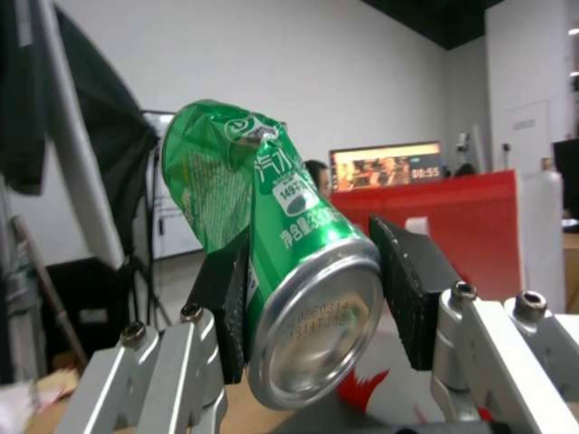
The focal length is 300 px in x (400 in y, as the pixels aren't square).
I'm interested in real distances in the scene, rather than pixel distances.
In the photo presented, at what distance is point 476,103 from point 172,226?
544.1cm

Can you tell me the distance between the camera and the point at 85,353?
199.6 cm

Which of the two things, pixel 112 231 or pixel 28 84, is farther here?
pixel 112 231

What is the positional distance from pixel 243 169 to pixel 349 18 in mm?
4391

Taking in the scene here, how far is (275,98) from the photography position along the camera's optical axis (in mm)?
3116

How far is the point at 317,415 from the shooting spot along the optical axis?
507mm

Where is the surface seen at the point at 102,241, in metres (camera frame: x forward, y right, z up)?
(1.026, -0.658, -0.059)

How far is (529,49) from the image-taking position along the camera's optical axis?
4734 millimetres

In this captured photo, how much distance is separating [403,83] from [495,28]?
1824 mm

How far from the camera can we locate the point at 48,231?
2.050 m

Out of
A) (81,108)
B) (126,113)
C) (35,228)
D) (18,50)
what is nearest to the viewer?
(18,50)

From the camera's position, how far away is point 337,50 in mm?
3768

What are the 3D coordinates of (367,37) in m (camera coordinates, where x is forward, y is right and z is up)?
(4.160, 1.104, 1.941)

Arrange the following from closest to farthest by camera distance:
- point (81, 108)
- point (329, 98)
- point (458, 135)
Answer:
point (81, 108), point (329, 98), point (458, 135)

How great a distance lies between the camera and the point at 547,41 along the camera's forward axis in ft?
15.069

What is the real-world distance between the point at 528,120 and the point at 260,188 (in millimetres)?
6254

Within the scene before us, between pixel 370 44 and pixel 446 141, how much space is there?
239.2 centimetres

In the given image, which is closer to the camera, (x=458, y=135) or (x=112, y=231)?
(x=112, y=231)

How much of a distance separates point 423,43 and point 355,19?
1.890 m

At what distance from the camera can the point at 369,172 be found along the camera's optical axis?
1.559 m

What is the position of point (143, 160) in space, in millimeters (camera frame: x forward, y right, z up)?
(1196, -596, 182)

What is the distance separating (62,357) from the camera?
1967 mm

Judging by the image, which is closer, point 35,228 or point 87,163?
point 87,163
